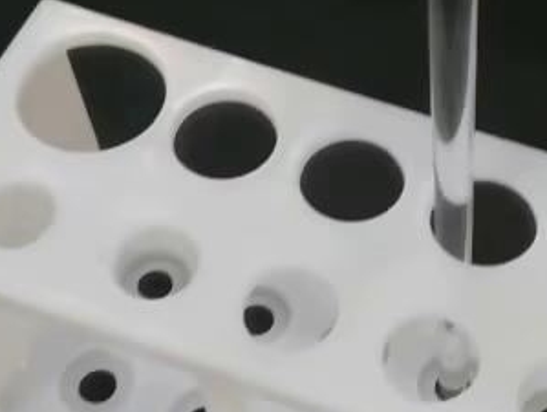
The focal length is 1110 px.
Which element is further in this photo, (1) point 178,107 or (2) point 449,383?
(1) point 178,107

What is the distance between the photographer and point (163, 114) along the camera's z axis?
239 millimetres

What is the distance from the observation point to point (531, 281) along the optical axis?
8.36 inches

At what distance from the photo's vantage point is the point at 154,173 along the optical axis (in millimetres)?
231

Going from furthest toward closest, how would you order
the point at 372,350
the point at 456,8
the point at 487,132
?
the point at 487,132 → the point at 372,350 → the point at 456,8

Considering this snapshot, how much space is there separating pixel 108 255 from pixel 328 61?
0.503 feet

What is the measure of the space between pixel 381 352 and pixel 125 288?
0.052m

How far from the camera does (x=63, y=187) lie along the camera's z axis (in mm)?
231

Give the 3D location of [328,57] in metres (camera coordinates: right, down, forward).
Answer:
(0.017, -0.047, 0.357)

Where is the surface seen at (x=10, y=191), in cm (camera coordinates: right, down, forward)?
(-5.2, -0.3, 23.3)

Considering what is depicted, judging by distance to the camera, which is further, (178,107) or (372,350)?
(178,107)

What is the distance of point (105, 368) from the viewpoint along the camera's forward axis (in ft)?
0.990

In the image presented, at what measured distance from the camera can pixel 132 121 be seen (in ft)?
1.138

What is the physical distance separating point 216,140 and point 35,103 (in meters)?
0.092

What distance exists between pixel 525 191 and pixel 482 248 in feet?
0.048

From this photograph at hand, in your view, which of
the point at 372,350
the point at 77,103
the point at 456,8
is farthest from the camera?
the point at 77,103

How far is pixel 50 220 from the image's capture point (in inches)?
9.28

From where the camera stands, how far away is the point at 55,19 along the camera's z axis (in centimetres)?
25.4

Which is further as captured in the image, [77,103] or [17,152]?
[77,103]

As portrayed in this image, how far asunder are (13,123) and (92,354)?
8.5 centimetres

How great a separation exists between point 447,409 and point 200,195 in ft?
0.219

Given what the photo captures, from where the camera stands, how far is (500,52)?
35.4 cm

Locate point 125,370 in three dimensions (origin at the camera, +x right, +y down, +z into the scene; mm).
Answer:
(-39, 44, 299)
